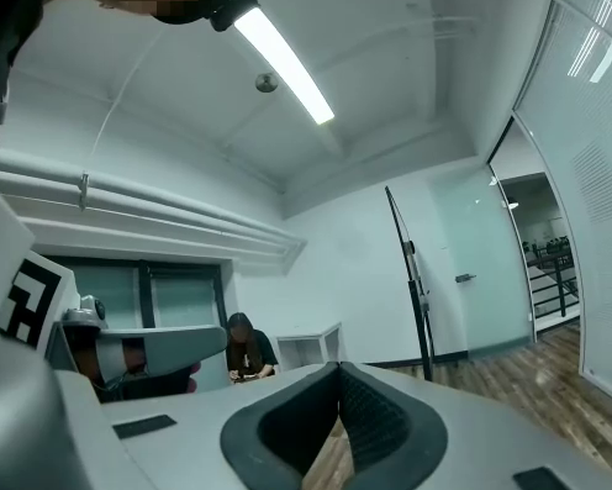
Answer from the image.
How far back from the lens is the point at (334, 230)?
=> about 2.738 meters
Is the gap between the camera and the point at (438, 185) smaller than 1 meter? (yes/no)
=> no
